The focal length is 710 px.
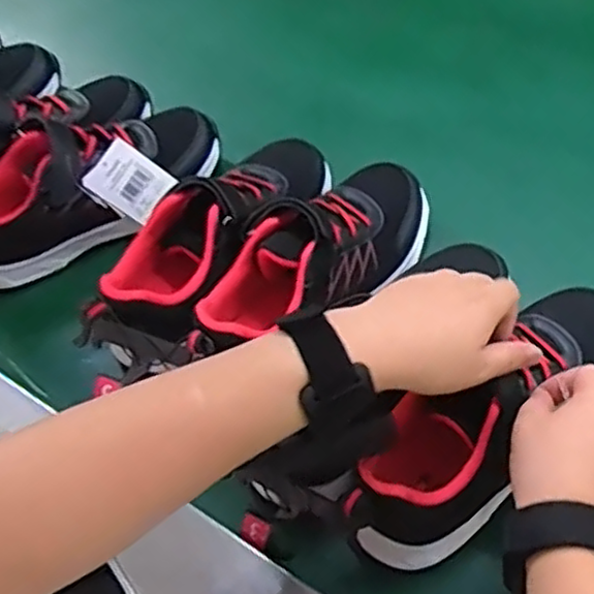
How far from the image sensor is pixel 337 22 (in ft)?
2.86

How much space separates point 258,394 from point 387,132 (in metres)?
0.50

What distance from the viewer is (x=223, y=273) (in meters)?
0.54

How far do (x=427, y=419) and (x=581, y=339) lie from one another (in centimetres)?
12.6

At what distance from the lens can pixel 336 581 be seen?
0.44 meters

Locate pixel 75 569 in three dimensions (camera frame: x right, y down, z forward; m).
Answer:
(-0.092, 0.117, 0.324)

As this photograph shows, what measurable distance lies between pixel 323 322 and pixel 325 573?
0.601 ft

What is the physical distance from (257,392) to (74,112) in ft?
1.46

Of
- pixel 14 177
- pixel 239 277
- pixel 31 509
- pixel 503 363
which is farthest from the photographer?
pixel 14 177

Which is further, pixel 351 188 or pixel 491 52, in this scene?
pixel 491 52

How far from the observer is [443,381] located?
368 mm

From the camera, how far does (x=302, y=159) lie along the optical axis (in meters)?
0.62

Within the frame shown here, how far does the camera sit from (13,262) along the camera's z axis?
0.63 meters

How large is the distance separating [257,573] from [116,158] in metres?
0.35

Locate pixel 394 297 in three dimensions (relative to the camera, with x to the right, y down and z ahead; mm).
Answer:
(54, 0, 387)

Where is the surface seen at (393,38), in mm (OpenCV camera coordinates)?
(114, -297, 823)

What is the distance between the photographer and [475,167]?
740mm

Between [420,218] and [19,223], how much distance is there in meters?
0.32

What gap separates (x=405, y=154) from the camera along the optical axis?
749mm

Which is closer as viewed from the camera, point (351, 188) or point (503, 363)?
point (503, 363)

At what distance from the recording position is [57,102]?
2.262ft

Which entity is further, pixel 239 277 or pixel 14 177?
pixel 14 177

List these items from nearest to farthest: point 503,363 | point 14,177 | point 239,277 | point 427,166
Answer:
point 503,363 < point 239,277 < point 14,177 < point 427,166
